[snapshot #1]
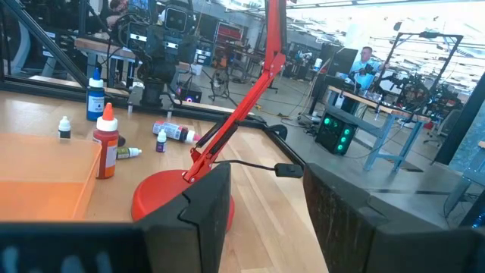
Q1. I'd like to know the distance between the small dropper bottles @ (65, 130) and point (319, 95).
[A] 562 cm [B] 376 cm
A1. B

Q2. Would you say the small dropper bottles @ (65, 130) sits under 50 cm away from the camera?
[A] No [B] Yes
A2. B

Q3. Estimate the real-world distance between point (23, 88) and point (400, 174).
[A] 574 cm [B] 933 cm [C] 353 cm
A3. C

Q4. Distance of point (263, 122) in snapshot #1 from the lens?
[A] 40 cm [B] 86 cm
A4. B

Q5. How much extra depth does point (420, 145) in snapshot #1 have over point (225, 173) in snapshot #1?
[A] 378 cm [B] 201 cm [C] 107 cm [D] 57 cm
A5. A

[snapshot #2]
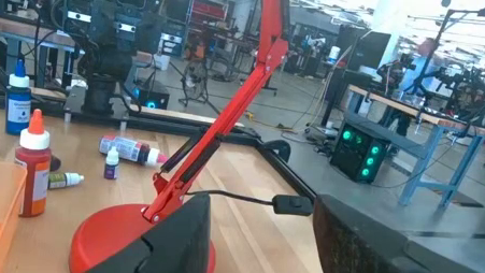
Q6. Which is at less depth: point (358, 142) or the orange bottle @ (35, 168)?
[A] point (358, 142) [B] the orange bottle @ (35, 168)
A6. B

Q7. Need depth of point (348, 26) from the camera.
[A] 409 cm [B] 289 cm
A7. A

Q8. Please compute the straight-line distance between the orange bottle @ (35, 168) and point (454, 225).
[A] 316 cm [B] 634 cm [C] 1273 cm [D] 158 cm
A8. A

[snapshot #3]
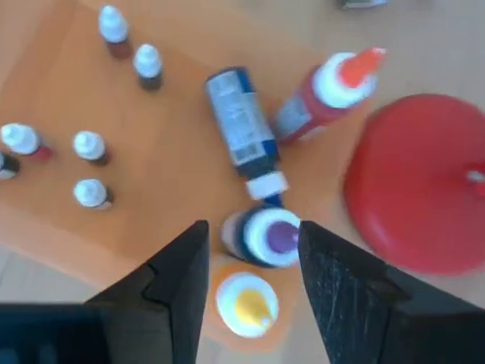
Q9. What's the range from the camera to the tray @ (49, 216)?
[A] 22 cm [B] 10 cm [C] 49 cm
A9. A

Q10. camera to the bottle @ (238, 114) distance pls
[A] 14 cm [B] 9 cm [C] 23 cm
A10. C

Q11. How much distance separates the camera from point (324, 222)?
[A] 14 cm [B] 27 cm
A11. B

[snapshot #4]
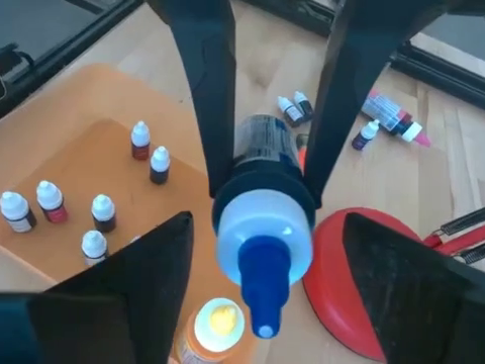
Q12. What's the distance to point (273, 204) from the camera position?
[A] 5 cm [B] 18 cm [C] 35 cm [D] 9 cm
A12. D

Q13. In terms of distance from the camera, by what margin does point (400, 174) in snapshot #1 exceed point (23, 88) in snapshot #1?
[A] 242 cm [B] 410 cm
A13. A

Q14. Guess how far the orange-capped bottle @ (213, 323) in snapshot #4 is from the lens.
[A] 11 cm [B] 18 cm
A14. B

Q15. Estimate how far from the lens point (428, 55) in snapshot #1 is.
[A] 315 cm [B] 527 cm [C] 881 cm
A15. A

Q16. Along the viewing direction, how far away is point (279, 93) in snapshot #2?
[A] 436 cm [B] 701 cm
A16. A

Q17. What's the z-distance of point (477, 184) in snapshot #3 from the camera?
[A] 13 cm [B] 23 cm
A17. B

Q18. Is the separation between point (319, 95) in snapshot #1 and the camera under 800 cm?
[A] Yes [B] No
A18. A

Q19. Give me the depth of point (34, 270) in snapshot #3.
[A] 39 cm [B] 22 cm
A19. B

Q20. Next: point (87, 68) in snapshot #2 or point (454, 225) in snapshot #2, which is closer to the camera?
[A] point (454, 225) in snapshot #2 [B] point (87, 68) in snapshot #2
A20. B

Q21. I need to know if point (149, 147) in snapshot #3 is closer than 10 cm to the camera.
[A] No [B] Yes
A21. A

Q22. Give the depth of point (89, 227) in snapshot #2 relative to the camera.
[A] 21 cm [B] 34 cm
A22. B

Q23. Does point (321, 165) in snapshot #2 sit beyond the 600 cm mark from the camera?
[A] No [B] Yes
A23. A

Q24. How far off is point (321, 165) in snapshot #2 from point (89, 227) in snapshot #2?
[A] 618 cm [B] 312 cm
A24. B

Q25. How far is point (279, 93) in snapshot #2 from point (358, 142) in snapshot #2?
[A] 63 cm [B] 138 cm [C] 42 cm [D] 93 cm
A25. B

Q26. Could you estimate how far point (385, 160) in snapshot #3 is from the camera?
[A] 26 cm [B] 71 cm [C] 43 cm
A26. A

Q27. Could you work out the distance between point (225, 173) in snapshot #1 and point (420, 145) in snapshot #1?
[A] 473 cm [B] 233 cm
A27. A

